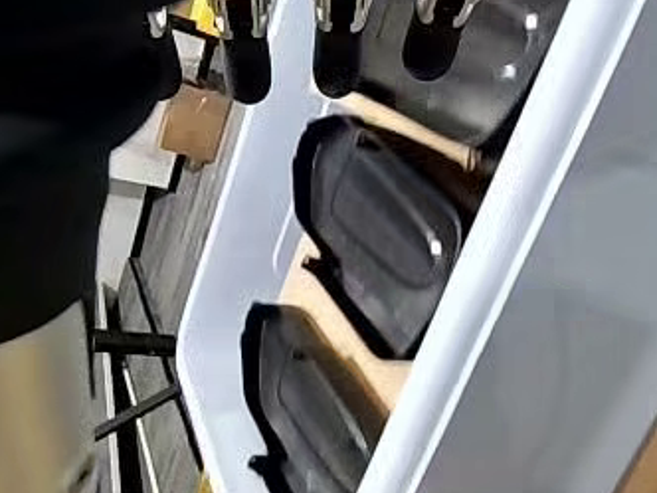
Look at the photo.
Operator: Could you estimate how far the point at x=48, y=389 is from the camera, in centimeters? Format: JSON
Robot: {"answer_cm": 6.9}
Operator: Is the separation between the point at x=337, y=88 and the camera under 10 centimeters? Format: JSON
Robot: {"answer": false}
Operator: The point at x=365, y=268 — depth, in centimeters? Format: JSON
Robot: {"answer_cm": 45.2}
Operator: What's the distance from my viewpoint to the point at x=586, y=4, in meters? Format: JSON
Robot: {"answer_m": 0.265}
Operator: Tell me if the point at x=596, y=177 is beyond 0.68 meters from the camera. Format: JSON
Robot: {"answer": false}
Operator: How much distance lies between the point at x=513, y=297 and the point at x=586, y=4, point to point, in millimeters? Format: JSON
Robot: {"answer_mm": 151}
